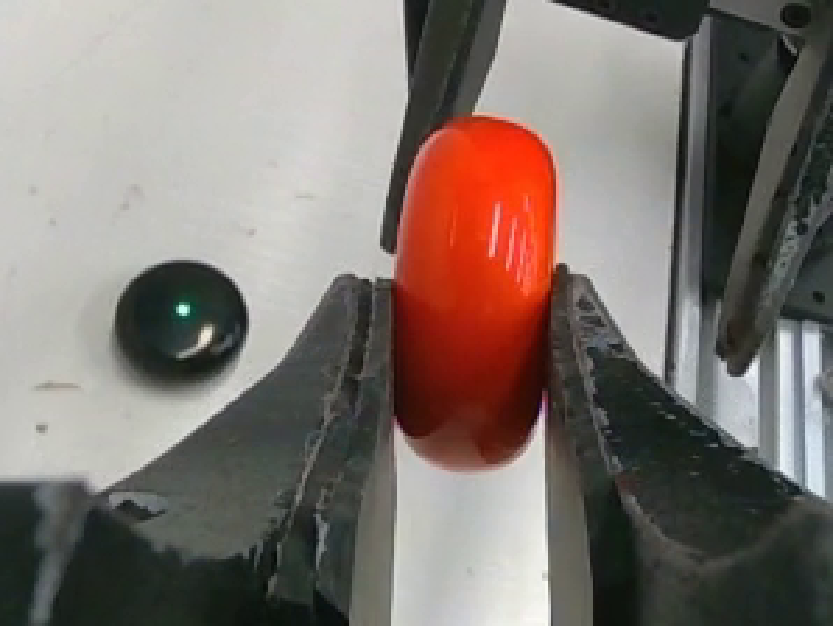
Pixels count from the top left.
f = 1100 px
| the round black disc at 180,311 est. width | 5 centimeters. |
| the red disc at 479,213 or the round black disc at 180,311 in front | The red disc. |
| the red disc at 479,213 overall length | 5 centimeters. |
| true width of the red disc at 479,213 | 2 centimeters. |
